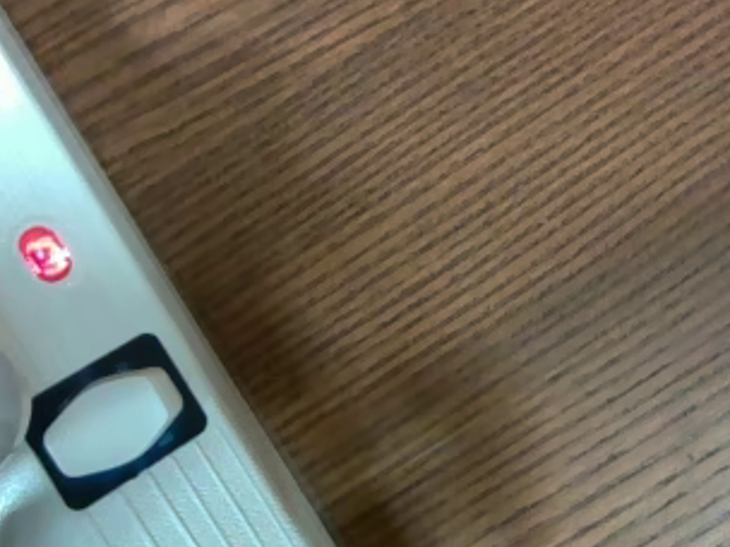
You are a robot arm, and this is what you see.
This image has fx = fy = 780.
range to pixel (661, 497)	12.5 cm.
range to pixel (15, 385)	8.6 cm.
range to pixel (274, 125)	12.4 cm.
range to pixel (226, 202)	12.3 cm.
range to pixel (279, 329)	12.4 cm.
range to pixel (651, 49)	12.6 cm.
